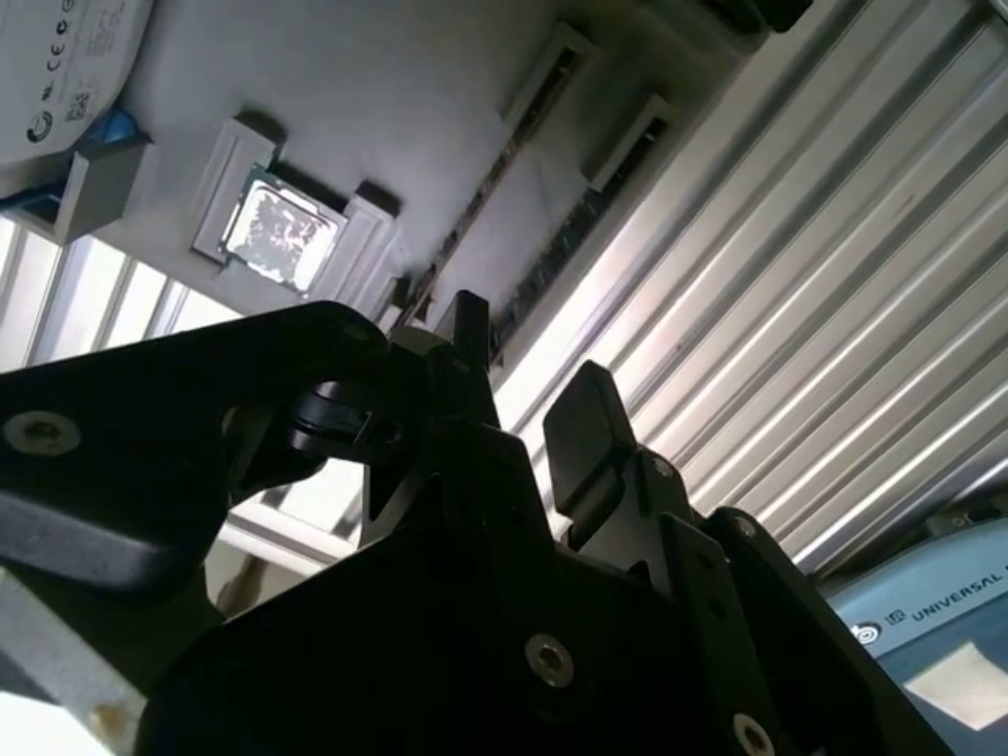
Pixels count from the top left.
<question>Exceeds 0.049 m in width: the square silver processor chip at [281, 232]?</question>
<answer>Nope</answer>
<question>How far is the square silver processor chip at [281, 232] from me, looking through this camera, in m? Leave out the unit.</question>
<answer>0.227</answer>
